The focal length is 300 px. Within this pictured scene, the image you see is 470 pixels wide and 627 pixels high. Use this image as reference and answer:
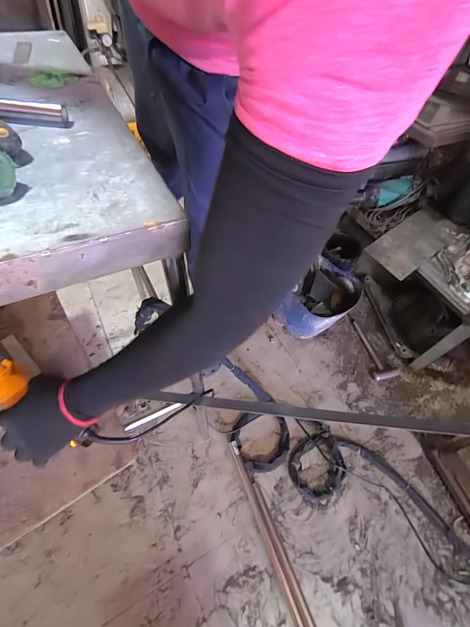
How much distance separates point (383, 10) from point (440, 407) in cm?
132.1

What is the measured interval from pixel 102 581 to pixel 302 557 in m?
0.525

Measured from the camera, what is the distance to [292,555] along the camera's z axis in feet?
2.668

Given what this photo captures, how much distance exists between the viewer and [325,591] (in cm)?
77.5

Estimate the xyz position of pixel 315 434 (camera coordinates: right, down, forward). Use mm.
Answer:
(267, 403, 985)

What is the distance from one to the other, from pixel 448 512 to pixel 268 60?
1.246 metres

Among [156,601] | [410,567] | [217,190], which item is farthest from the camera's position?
[410,567]

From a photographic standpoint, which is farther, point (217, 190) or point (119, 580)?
point (119, 580)

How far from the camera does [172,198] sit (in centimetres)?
27.9

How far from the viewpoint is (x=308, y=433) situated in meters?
0.993

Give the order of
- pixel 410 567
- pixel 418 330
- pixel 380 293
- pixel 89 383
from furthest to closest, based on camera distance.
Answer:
1. pixel 380 293
2. pixel 418 330
3. pixel 410 567
4. pixel 89 383

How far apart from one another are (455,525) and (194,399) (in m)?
0.937

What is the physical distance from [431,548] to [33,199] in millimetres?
1224

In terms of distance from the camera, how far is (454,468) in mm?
914

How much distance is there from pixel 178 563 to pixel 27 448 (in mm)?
619

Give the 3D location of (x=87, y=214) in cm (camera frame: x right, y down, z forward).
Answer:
(-12.7, -8.5, 25.4)

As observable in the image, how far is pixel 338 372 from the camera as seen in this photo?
1.159m

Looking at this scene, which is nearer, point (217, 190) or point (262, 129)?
point (262, 129)

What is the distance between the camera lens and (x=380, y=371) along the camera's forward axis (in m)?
1.152

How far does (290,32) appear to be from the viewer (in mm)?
126

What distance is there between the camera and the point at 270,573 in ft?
2.574

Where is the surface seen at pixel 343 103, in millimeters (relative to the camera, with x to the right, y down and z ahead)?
(51, -99, 139)

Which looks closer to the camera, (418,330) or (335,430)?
(335,430)
